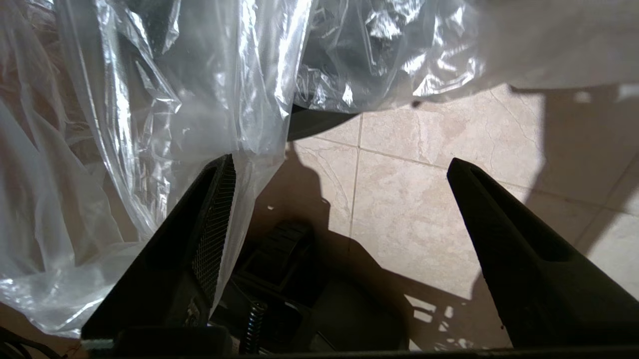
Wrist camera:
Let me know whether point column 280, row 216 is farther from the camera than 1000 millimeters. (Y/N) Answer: N
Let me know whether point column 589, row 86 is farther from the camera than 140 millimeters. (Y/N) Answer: Y
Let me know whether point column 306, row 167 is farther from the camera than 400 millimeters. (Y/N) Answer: Y
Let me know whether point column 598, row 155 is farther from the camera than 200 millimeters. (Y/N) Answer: Y
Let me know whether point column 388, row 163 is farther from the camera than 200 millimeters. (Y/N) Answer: Y
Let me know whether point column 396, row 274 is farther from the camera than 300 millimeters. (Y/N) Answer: Y
